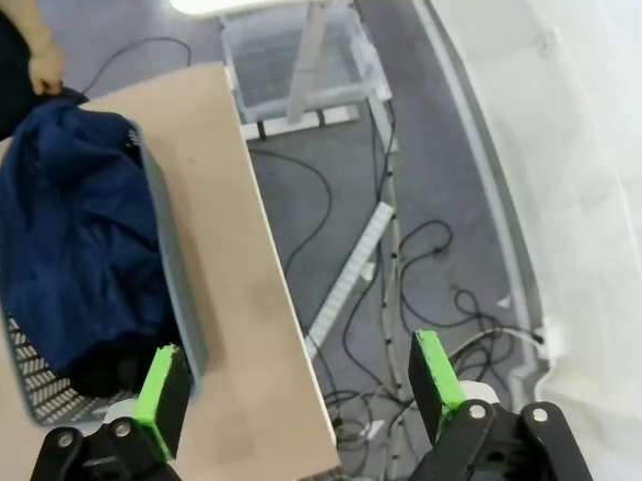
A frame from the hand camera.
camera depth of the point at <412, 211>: 57.3 in
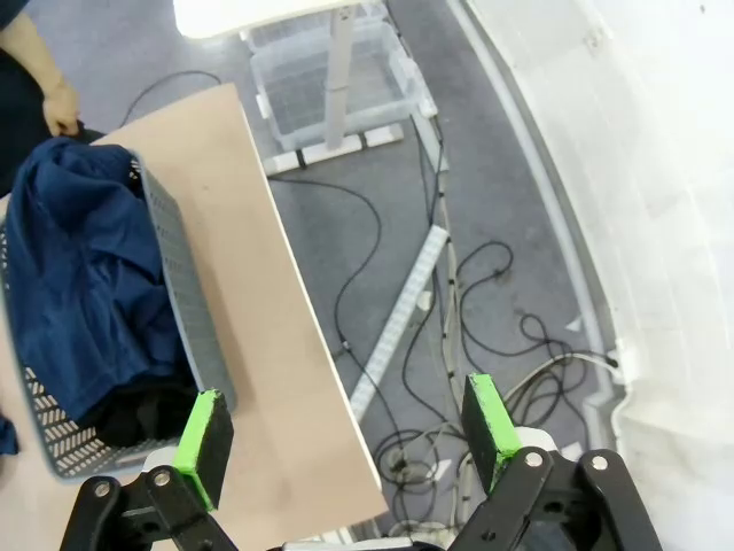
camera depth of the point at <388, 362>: 53.5 in
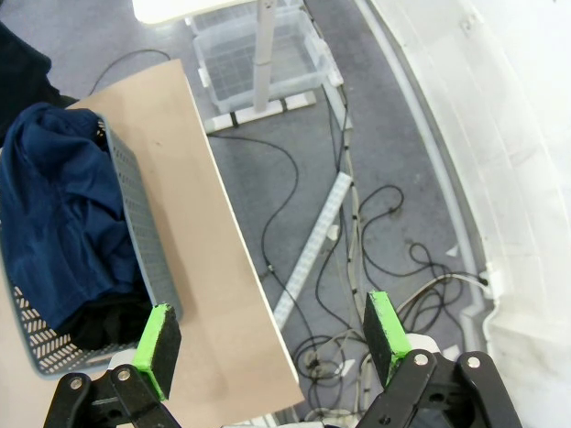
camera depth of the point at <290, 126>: 55.5 in
